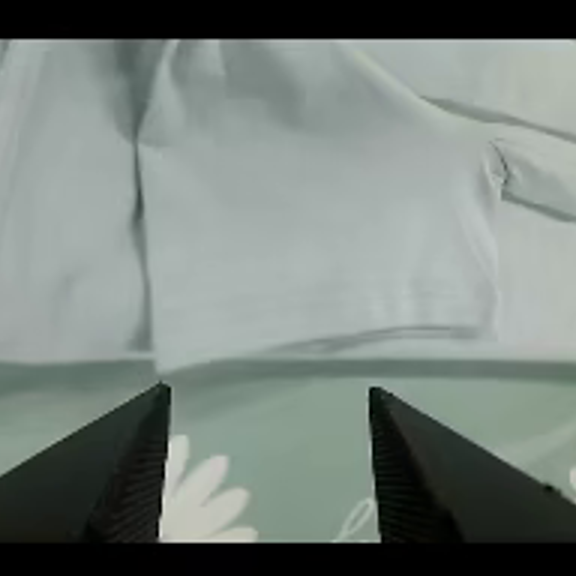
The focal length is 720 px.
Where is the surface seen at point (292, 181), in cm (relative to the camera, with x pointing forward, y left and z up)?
(31.8, -0.2, 4.7)

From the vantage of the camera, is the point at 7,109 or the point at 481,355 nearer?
the point at 7,109

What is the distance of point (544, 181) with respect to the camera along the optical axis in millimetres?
392

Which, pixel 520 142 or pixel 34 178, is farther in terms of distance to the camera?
pixel 520 142

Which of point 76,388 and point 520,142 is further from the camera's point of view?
point 520,142

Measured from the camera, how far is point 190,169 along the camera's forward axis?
0.969 ft

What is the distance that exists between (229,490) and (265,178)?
0.136 m

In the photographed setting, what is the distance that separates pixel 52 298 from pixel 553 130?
0.909ft

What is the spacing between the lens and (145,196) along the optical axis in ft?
0.942

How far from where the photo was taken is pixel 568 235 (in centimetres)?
40.4

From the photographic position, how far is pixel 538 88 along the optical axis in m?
0.386

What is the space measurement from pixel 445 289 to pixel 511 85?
4.43 inches

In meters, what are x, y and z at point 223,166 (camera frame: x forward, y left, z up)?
(0.302, 0.027, 0.051)

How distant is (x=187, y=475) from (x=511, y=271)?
20.2 centimetres

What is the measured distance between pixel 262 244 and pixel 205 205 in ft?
0.101

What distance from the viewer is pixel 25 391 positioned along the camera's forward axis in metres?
0.268

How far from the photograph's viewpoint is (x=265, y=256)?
12.36 inches

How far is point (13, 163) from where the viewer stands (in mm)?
263

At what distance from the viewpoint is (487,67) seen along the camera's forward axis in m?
0.368

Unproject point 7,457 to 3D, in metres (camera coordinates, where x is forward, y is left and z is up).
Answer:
(0.266, 0.104, -0.063)

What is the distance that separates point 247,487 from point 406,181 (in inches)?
6.35
